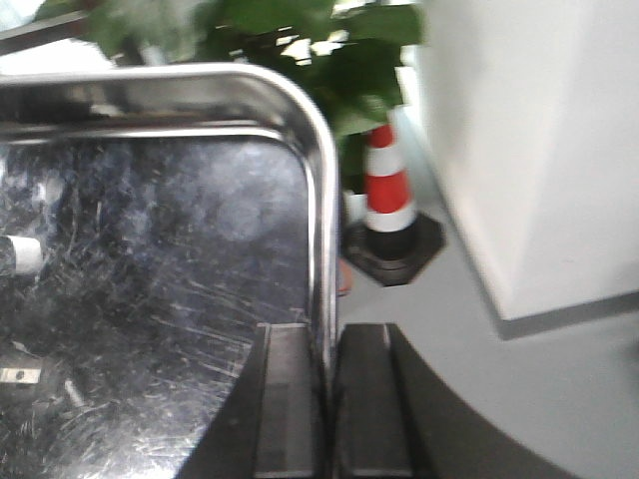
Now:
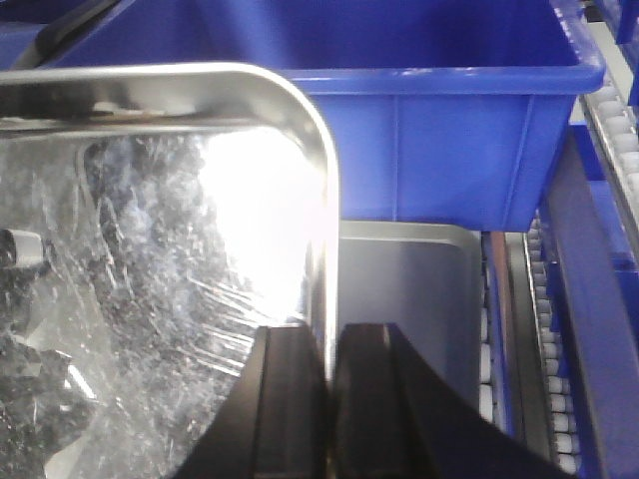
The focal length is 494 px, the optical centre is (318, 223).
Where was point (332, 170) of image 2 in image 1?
[331, 172]
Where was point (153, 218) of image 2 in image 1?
[152, 220]
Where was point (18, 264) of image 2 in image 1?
[18, 269]
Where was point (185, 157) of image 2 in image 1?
[184, 159]
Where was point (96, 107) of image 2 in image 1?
[96, 110]
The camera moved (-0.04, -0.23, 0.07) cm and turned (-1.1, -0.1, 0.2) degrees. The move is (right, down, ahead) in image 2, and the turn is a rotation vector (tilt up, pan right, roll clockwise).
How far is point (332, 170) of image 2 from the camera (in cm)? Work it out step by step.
Match in image 1: (331, 172)
Lens distortion: small
With the camera's turn undone = (331, 172) rotated by (1.1, 0.1, -0.2) degrees = (332, 162)
Shift in y = 162 - 170 = -8 px, too small to triangulate
Depth ~ 16.1 cm
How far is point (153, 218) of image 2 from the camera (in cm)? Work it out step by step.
Match in image 1: (152, 220)
Lens distortion: small
With the camera's turn undone = (152, 220) rotated by (1.1, 0.1, -0.2) degrees = (153, 211)
Shift in y = 211 - 218 = -7 px, too small to triangulate
Depth ~ 17.2 cm
